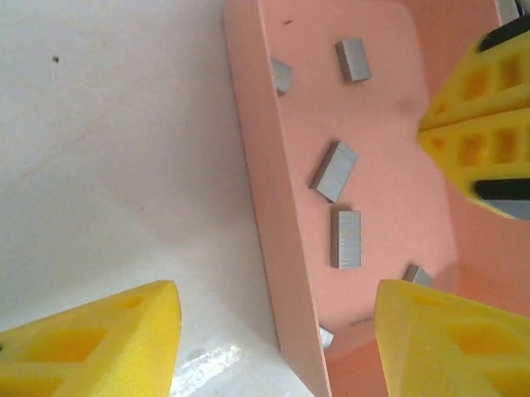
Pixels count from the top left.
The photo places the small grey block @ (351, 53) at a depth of 191 millimetres.
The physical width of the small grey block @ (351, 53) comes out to 14 millimetres.
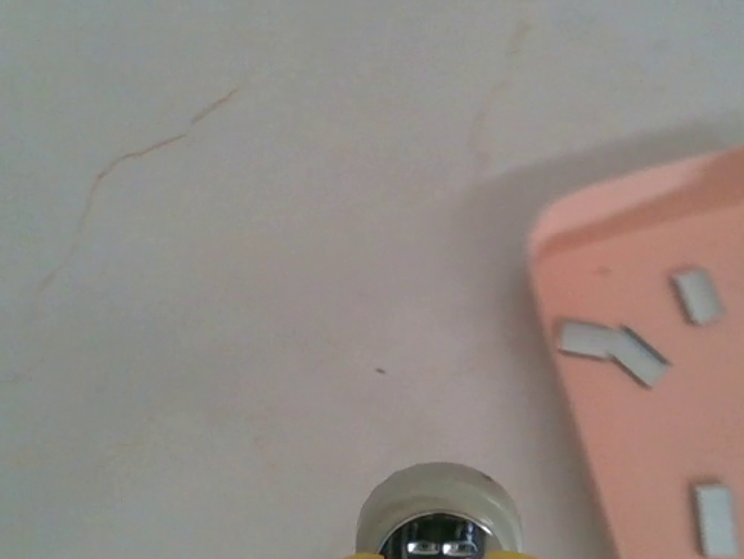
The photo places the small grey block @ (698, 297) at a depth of 232 millimetres.
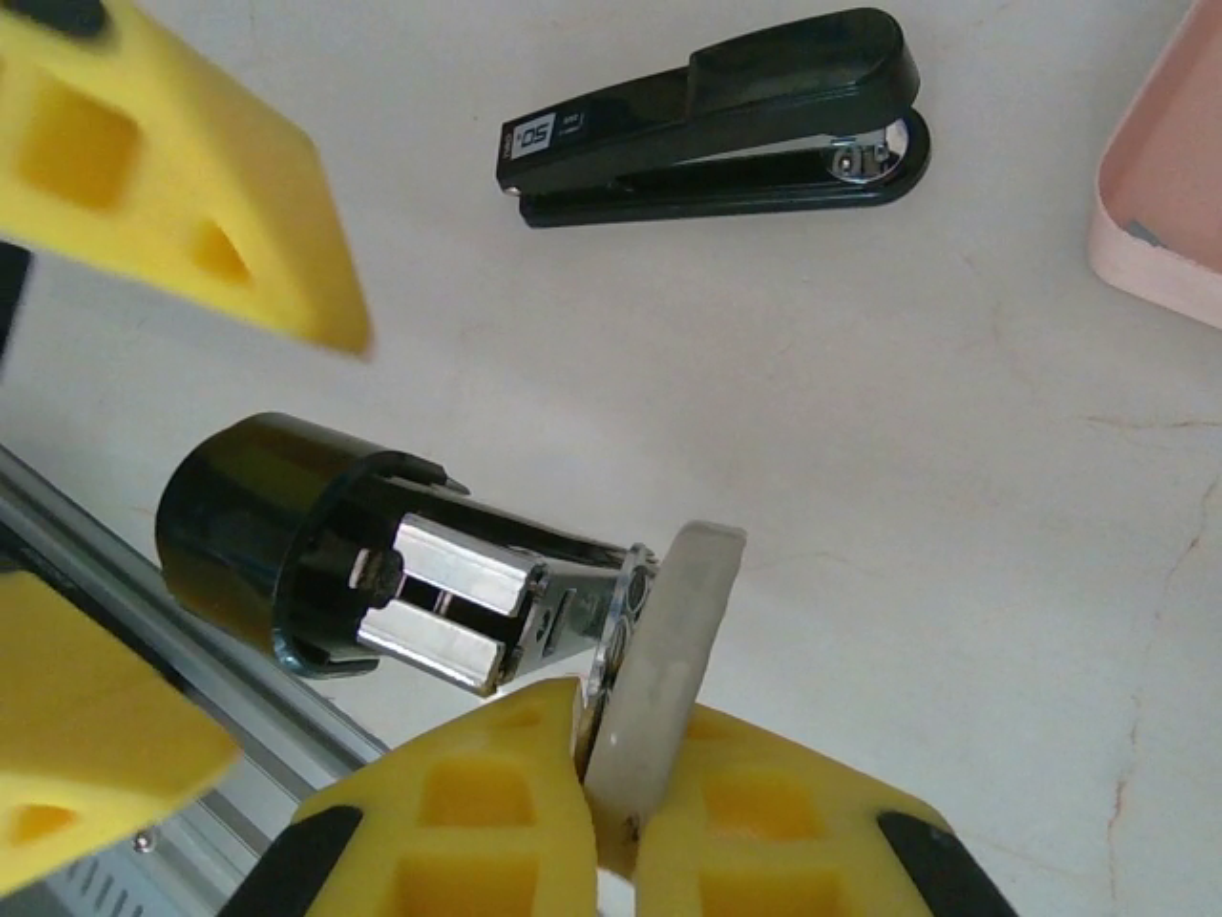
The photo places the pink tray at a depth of 225 millimetres.
